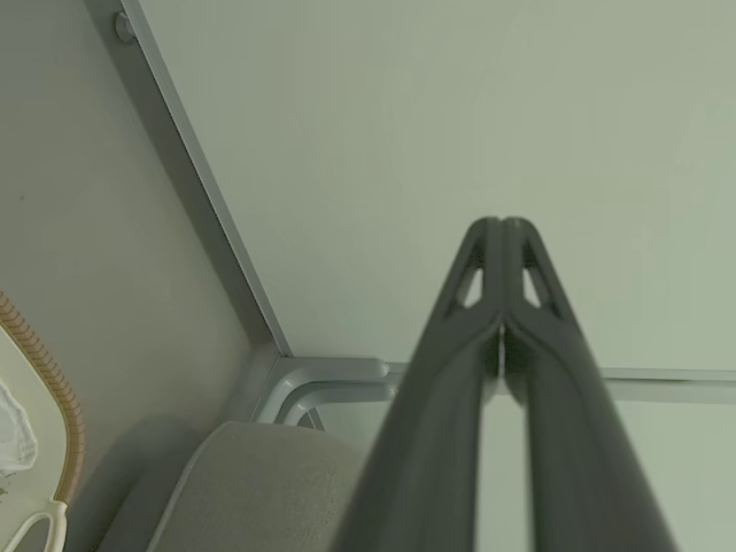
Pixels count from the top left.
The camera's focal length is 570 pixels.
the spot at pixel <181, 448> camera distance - 85.3 centimetres
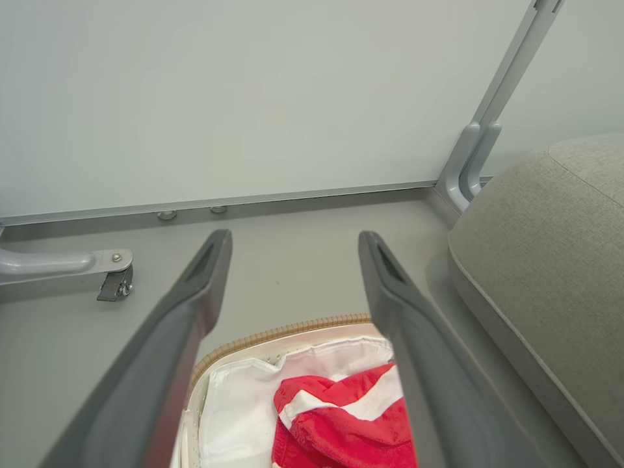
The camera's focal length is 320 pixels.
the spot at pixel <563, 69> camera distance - 68.5 centimetres
